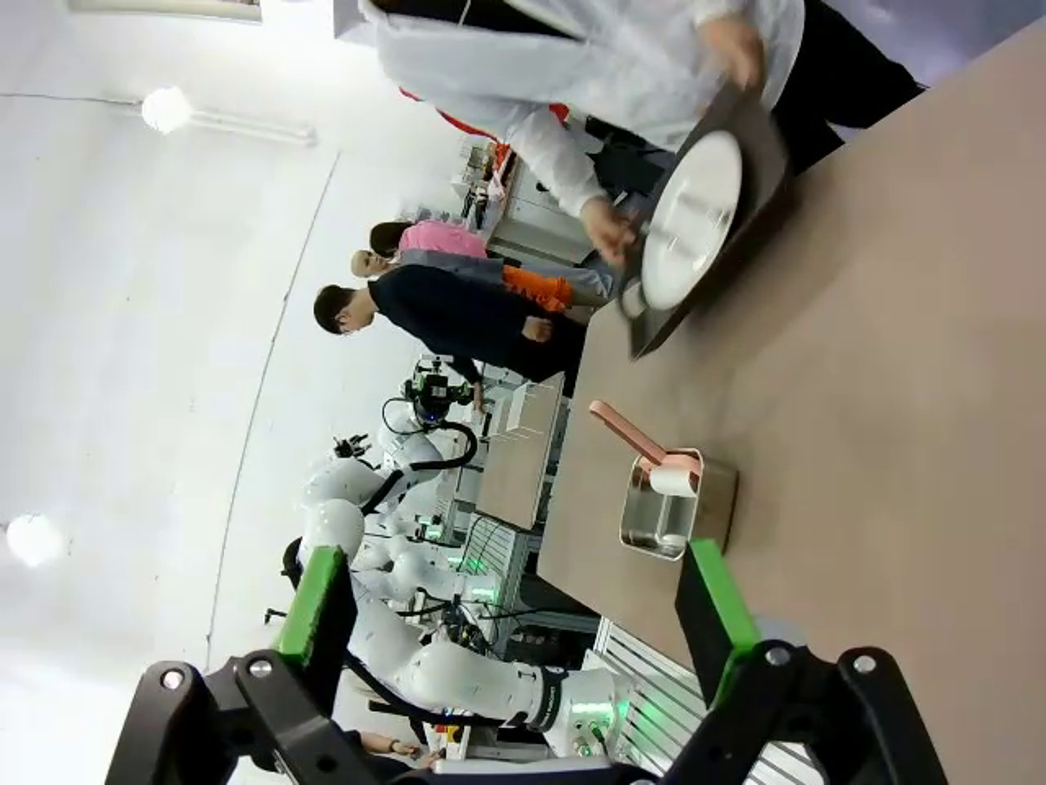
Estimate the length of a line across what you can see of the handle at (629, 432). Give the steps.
Actual span ≈ 10.9 cm
Edges: (592, 402), (663, 460)
Span in the image = √((663 − 592)² + (460 − 402)²) = 92 px
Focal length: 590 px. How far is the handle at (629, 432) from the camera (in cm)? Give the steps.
Distance = focal length × actual span / span in the image = 590 × 10.9 / 92 = 69.9 cm
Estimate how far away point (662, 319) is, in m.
0.82
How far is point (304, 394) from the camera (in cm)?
509.2
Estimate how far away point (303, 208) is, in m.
5.18
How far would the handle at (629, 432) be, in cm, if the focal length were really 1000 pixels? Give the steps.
Distance = focal length × actual span / span in the image = 1000 × 10.9 / 92 = 118.5 cm
